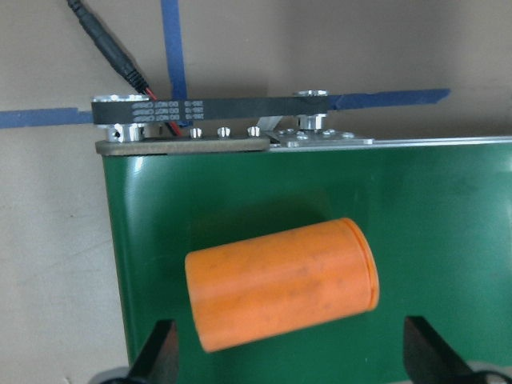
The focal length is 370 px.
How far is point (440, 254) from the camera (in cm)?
21.3
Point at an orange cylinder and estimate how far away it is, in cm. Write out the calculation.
Location: (281, 285)
Endpoints: (190, 305), (375, 262)
Span in the image = √((375 - 190)² + (305 - 262)²) = 190 px
True span ≈ 8.3 cm
Distance from the camera = focal length × true span / span in the image = 370 × 8.3 / 190 = 16.2 cm
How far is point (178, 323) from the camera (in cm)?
19.6
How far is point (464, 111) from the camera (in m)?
0.269
